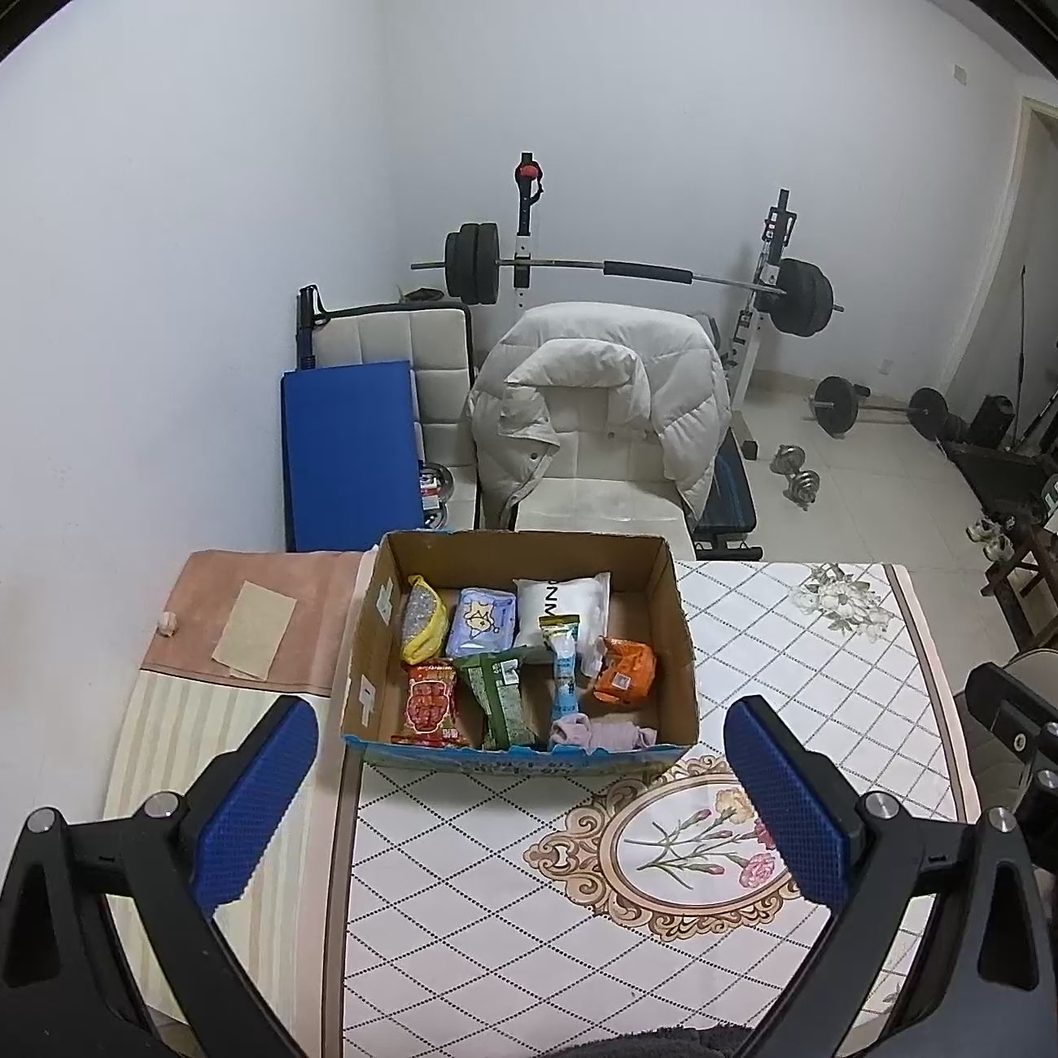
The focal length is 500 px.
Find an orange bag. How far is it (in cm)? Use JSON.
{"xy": [625, 677], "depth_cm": 49.8}
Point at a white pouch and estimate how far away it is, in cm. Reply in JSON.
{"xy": [584, 596], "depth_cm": 55.1}
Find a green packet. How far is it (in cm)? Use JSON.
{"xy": [489, 674], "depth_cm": 49.5}
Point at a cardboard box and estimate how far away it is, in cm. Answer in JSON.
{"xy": [448, 560], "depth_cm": 58.2}
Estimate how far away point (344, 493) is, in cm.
98.8
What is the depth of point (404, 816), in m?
0.453
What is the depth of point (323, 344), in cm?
99.2
